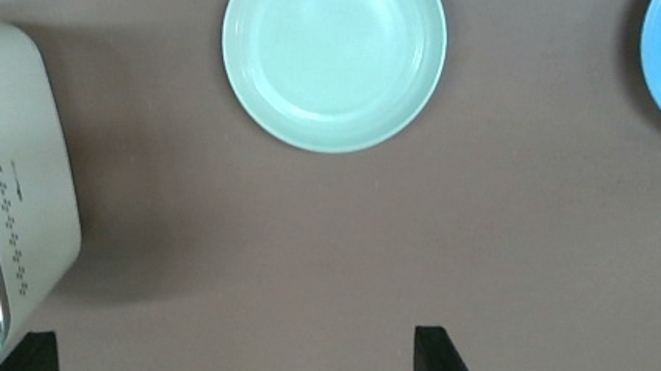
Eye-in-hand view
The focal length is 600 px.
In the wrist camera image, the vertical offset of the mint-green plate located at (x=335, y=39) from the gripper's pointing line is 9.7 centimeters up.
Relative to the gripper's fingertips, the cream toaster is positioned 19.2 centimeters left, 0.5 centimeters up and 28.8 centimeters forward.
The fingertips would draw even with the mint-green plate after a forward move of 39.6 centimeters.
